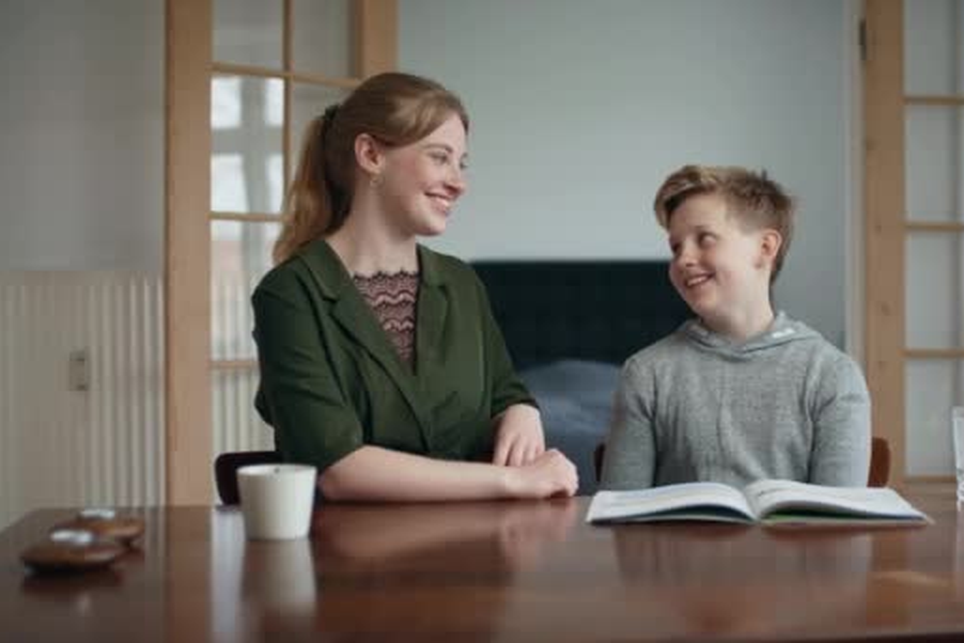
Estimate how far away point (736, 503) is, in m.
1.28
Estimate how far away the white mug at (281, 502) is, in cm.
119.1
